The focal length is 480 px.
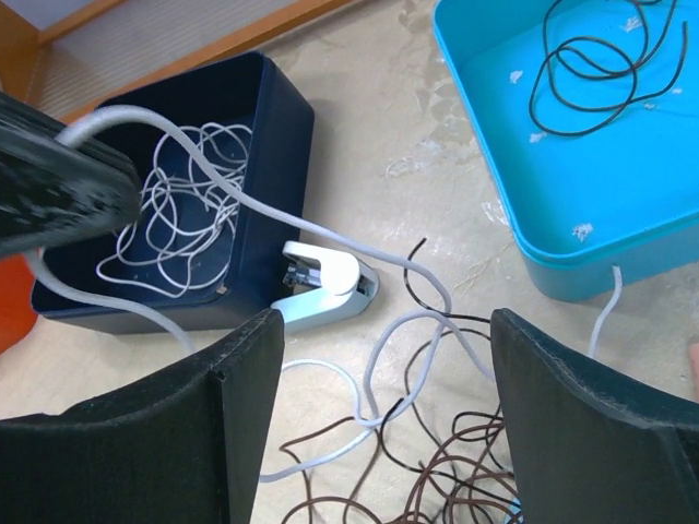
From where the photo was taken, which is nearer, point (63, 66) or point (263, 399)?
point (263, 399)

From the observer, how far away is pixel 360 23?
387mm

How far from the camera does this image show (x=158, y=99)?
1.312 ft

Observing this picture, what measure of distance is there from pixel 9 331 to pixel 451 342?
39.1 cm

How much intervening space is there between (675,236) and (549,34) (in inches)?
6.97

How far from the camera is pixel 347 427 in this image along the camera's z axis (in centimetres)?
27.0

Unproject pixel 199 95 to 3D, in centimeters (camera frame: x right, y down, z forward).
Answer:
(-11.8, -13.2, 38.9)

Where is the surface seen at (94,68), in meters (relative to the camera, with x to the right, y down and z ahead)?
(-0.281, -0.215, 0.551)

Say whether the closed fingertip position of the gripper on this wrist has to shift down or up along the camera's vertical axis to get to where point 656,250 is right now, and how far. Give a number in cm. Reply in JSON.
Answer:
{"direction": "up", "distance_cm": 2.3}

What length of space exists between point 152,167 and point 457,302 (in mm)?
315

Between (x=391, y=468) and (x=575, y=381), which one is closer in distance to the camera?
(x=575, y=381)

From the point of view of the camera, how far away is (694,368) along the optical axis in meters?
0.197

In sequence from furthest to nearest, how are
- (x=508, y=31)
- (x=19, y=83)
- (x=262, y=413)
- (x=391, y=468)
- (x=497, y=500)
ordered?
(x=19, y=83), (x=508, y=31), (x=391, y=468), (x=497, y=500), (x=262, y=413)

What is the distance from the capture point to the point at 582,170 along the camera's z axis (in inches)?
10.07

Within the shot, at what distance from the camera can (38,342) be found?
433mm

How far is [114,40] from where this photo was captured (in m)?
0.557

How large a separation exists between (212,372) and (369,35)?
34.9 centimetres

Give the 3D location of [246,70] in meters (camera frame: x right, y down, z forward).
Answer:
(-0.075, -0.141, 0.357)

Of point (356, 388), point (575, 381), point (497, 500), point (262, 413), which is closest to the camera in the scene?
point (575, 381)

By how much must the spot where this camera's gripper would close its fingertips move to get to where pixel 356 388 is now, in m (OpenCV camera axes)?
(-0.007, 0.056, 0.127)

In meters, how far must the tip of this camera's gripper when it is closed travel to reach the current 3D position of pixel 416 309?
0.131

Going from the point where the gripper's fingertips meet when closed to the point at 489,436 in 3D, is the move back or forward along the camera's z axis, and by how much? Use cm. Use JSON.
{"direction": "forward", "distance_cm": 8.3}

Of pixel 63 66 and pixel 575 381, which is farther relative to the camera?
pixel 63 66

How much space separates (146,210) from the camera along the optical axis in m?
0.425

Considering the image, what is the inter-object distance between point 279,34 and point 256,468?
37.3 centimetres

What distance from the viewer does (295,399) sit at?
29.3 centimetres

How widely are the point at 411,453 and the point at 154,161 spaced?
323mm
